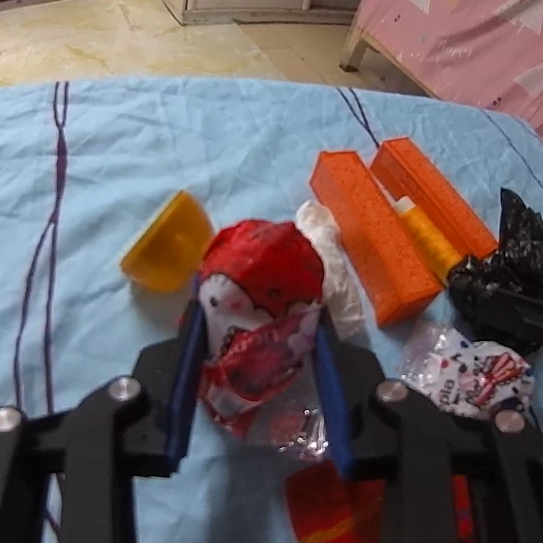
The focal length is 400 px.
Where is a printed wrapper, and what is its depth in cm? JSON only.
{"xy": [471, 378], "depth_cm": 13.0}
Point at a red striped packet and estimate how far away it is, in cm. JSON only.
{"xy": [355, 532], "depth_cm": 9.8}
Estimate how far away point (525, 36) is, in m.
1.073
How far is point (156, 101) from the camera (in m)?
0.237
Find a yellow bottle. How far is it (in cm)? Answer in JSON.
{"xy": [423, 229], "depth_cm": 19.7}
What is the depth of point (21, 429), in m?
0.060
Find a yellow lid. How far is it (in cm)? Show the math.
Location: (168, 245)
Edge pixels: (139, 288), (205, 209)
Size in pixels = √((205 − 139)² + (288 − 209)²) = 103 px
Physical size ≈ 4.0 cm
Depth = focal length × physical size ÷ size in pixels = 400 × 4.0 ÷ 103 = 15.5 cm
